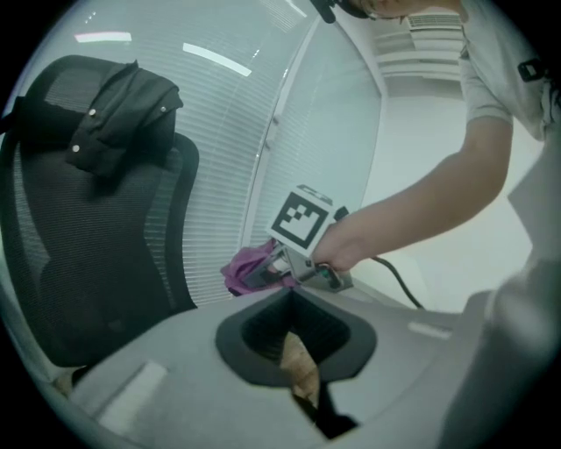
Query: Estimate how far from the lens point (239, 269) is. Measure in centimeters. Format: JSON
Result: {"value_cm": 21.1}
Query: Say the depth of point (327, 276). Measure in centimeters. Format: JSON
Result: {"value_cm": 16.2}
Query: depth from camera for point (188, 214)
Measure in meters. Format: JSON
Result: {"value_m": 0.381}
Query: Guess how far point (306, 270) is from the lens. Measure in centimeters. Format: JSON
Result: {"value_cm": 15.9}
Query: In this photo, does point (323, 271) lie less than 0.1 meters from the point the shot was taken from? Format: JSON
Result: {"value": false}
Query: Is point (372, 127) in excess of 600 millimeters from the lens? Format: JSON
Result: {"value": true}
